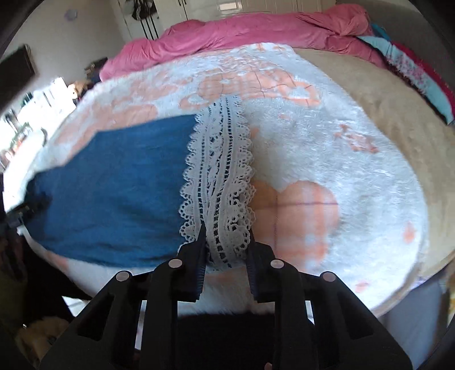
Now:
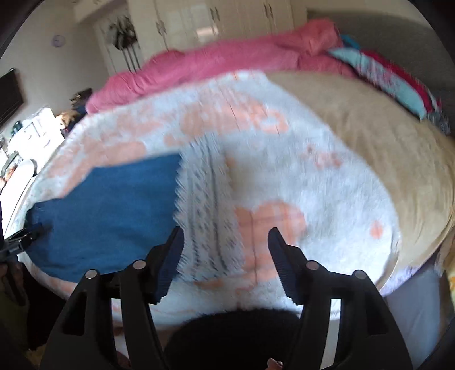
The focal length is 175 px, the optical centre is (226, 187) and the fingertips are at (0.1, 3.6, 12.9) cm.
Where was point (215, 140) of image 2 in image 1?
[237, 102]
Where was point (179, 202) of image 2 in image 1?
[187, 171]
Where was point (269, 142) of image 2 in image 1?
[299, 114]
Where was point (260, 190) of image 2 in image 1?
[289, 167]
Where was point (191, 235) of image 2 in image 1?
[198, 211]
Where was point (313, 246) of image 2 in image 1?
[345, 243]
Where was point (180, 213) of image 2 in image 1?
[187, 183]
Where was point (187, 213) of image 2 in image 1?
[195, 185]
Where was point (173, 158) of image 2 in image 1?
[187, 121]
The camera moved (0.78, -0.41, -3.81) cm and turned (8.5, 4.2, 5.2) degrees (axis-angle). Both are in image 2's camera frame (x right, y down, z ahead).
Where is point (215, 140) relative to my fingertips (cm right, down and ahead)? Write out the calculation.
Match in image 1: (237, 102)
Lens distortion: small
Corrected for the turn = (237, 102) rotated by (-8.5, -4.2, -5.2) degrees = (218, 132)
Shift in y = 132 - 140 = -8 px, too small to triangulate
Estimated depth ≈ 25.3 cm
Right of the camera ≈ -1.5 cm
Down from the camera ≈ -7.0 cm
Offset = (right, down, depth) - fingertips = (-1.5, -7.0, 25.3) - (0.1, 3.6, 12.9) = (-1.6, -10.6, 12.4) cm
If I closed now, would that point be between the fingertips? no
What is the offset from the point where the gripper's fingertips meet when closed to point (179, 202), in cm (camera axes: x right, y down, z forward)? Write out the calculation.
Match in image 1: (187, 171)
Lens distortion: small
Corrected for the turn = (187, 171) rotated by (-8.5, -4.2, -5.2) degrees = (173, 201)
Shift in x = 173 - 179 = -6 px, too small to triangulate
Estimated depth ≈ 20.4 cm
Right of the camera ≈ -5.6 cm
Down from the camera ≈ 1.9 cm
Offset = (right, down, depth) - fingertips = (-5.6, 1.9, 20.4) - (0.1, 3.6, 12.9) = (-5.7, -1.7, 7.5) cm
If I closed now, would that point be between the fingertips? no
